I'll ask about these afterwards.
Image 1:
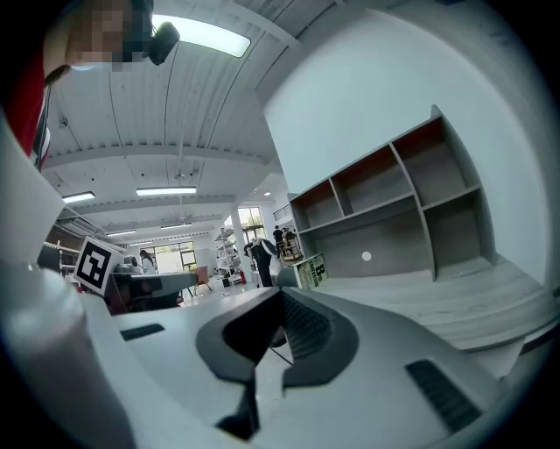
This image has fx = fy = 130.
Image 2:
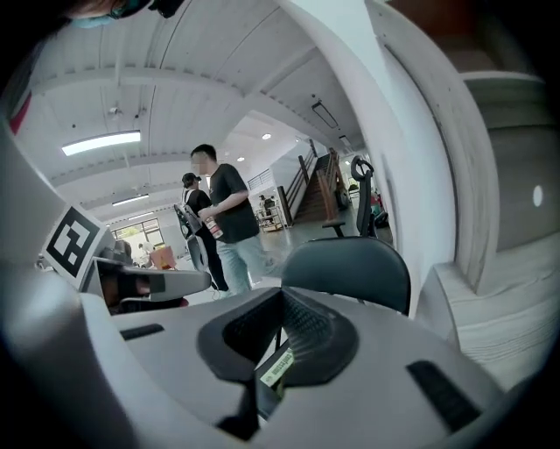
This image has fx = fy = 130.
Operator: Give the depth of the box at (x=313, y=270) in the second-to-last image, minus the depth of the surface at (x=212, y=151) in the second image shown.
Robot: -30.9 cm.
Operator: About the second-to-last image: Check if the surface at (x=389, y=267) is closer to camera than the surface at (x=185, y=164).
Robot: Yes.
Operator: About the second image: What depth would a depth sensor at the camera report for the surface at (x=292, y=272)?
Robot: 48.2 cm.
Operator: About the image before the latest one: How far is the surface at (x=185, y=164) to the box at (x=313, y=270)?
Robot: 278.4 cm.
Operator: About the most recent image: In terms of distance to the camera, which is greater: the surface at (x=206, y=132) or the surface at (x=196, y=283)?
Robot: The surface at (x=206, y=132).
